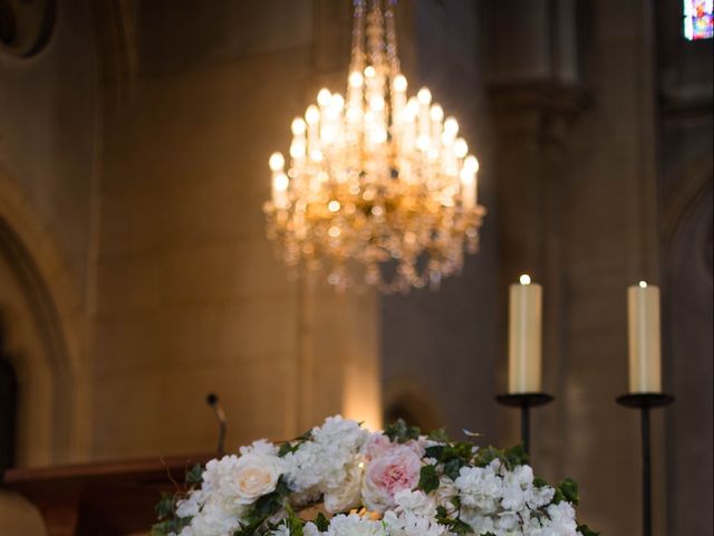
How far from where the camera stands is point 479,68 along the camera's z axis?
13289mm

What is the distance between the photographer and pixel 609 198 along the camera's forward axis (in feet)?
44.2

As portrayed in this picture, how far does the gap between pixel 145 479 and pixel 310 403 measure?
4.87m

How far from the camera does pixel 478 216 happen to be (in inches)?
384

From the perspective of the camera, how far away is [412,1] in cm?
1125

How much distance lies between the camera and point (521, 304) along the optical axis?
13.7 feet

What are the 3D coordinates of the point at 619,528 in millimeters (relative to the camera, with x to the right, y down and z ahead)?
(2133, 2115, 12633)

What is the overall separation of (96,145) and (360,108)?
7.83 feet

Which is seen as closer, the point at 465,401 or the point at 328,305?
the point at 328,305

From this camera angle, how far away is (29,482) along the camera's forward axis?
529cm

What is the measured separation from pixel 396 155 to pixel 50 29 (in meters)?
2.68

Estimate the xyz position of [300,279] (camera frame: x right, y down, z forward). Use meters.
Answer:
(-0.37, 0.08, 10.12)

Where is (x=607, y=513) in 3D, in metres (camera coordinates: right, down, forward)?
(2.05, 2.01, 12.77)

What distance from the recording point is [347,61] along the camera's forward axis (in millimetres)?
10203

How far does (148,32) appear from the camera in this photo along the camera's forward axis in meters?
11.0

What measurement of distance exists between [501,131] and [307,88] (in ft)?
11.5

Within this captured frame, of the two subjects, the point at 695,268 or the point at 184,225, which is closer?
the point at 184,225

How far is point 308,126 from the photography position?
9.70m

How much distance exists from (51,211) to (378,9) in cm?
253

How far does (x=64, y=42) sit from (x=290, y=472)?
8.00 metres

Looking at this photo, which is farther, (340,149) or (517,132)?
(517,132)
